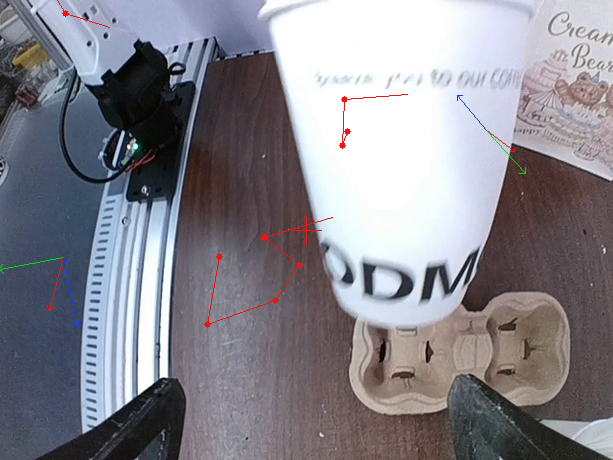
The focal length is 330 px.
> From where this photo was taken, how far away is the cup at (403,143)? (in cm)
7.5 cm
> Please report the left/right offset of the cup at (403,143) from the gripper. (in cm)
right 2.0 cm
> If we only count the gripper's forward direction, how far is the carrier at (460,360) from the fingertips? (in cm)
11.3 cm
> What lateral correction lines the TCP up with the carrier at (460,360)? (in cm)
right 12.4 cm
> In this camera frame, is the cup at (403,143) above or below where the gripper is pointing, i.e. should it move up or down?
up
